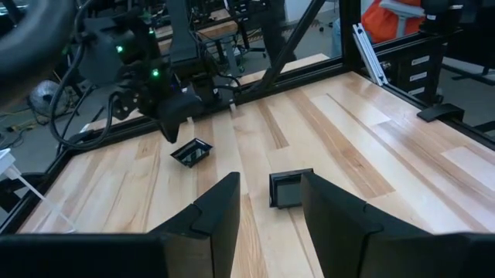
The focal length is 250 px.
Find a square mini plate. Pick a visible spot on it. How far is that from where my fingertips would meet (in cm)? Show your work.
Where the fingertips would meet: at (272, 185), depth: about 11.0 cm
Square mini plate: at (189, 154), depth: about 46.9 cm
Forward = object depth - fingertip depth = 46.9 - 11.0 = 35.9 cm
Right of the fingertips: about -12.1 cm
Down from the fingertips: about 0.6 cm
Distance = sqrt(forward^2 + right^2 + down^2) = sqrt(35.9^2 + (-12.1)^2 + 0.6^2) = 37.9 cm
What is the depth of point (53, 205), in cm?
46.5
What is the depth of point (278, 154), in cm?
42.2
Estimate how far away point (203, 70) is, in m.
0.56
